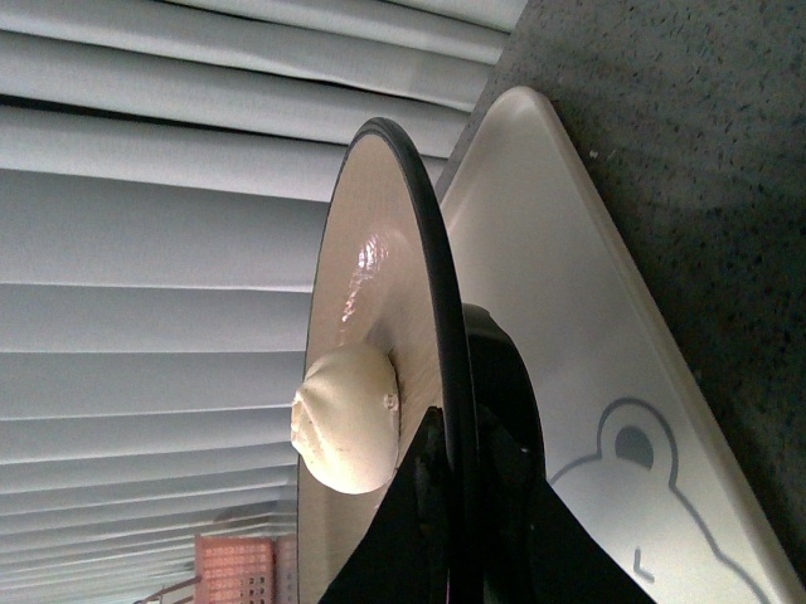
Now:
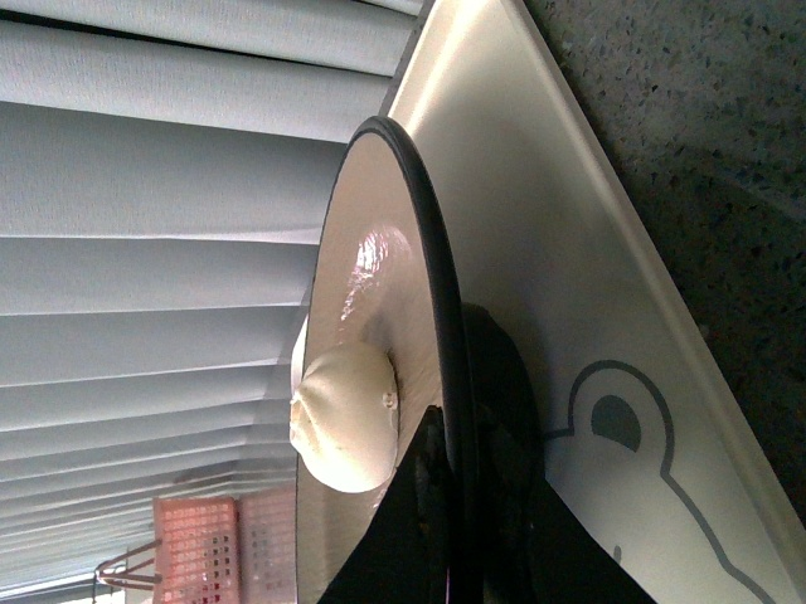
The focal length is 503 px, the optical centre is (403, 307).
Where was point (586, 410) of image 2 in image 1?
[611, 438]
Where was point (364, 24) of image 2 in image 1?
[427, 120]
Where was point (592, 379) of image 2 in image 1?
[616, 412]
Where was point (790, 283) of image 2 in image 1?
[754, 341]
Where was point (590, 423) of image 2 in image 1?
[614, 448]
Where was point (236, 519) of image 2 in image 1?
[272, 560]
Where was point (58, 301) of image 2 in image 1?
[146, 341]
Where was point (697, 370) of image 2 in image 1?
[690, 404]
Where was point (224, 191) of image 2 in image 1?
[298, 250]
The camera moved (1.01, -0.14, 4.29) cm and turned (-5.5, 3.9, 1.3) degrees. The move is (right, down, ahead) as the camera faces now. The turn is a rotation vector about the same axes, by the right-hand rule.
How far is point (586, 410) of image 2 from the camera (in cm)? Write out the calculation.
Match in image 1: (611, 438)
Lens distortion: small
With the camera's turn undone = (611, 438) rotated by (5.5, -3.9, -1.3) degrees = (571, 381)
Parallax in y = 381 - 410 = -29 px
Pixels from centre = 381 - 307 = 74 px
Depth = (focal length × move down - pixels from centre × move ahead) / parallax = (503 × (-0.14) - 74 × 4.29) / (-29) = (-70.42 - 317.46) / (-29) = -387.88 / (-29) = 13.4 cm
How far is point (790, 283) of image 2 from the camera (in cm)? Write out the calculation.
Match in image 1: (754, 341)
Lens distortion: small
With the camera's turn undone = (754, 341) rotated by (5.5, -3.9, -1.3) degrees = (705, 285)
Parallax in x = 705 - 790 = -85 px
Pixels from centre = 705 - 403 = 302 px
Depth = (focal length × move right - pixels from centre × move ahead) / parallax = (503 × 1.01 - 302 × 4.29) / (-85) = (508.03 - 1295.58) / (-85) = -787.55 / (-85) = 9.3 cm
